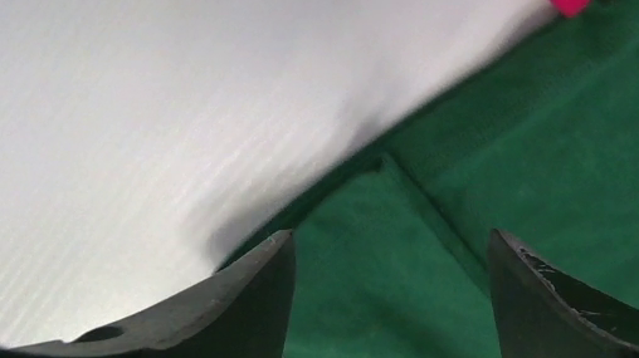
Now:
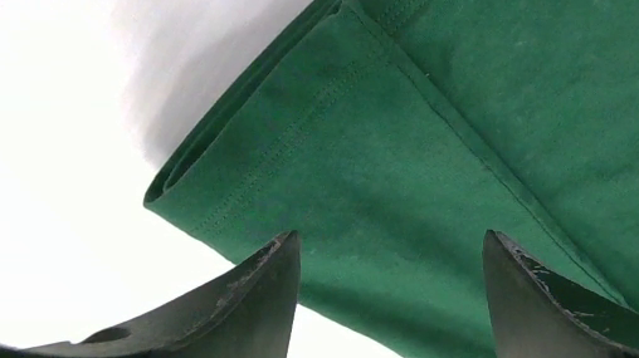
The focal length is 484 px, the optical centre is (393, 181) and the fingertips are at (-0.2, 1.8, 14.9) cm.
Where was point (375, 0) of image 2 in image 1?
[408, 156]
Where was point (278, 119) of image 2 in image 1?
[319, 241]
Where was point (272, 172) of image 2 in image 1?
[309, 281]
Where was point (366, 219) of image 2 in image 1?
[379, 323]
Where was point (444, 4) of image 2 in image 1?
[462, 162]
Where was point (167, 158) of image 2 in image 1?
[222, 257]
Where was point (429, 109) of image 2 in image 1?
[441, 245]
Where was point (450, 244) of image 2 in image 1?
[447, 347]
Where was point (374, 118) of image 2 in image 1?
[395, 244]
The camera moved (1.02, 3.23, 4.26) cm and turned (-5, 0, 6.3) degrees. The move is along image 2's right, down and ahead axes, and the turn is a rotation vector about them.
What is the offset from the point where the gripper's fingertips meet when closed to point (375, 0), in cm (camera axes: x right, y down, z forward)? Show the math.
In image 1: (408, 156)
Lens distortion: small
Without the rotation = (408, 156) rotated by (5, 0, -6.3) degrees = (403, 112)
Disparity in y = 112 - 0 = 112 px
Pixels from centre = 112 - 181 = -69 px
Depth = (focal length * move down - pixels from centre * move ahead) / disparity = (484 * 3.23 - (-69) * 4.26) / 112 = (1563.32 - (-293.94)) / 112 = 1857.26 / 112 = 16.6 cm
Right of the camera = (x - centre x) * depth / focal length = (375 - 393) * 16.6 / 484 = -0.6 cm
Down from the camera = (y - centre y) * depth / focal length = (0 - 181) * 16.6 / 484 = -6.2 cm
From the fingertips = (right, down, depth) - fingertips = (-0.6, -6.2, 16.6) - (-0.2, 1.8, 14.9) = (-0.4, -8.0, 1.7) cm
Is that point where the fingertips would close? no
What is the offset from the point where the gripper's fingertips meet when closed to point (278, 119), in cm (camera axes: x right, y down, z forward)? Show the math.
In image 1: (319, 241)
Lens distortion: small
Without the rotation = (319, 241) rotated by (5, 0, -6.3) degrees = (324, 206)
Disparity in y = 206 - 119 = 87 px
Pixels from centre = 206 - 181 = 25 px
Depth = (focal length * move down - pixels from centre * move ahead) / disparity = (484 * 3.23 - 25 * 4.26) / 87 = (1563.32 - 106.5) / 87 = 1456.82 / 87 = 16.7 cm
Right of the camera = (x - centre x) * depth / focal length = (278 - 393) * 16.7 / 484 = -4.0 cm
Down from the camera = (y - centre y) * depth / focal length = (119 - 181) * 16.7 / 484 = -2.1 cm
From the fingertips = (right, down, depth) - fingertips = (-4.0, -2.1, 16.7) - (-0.2, 1.8, 14.9) = (-3.8, -3.9, 1.8) cm
Is that point where the fingertips would close? no
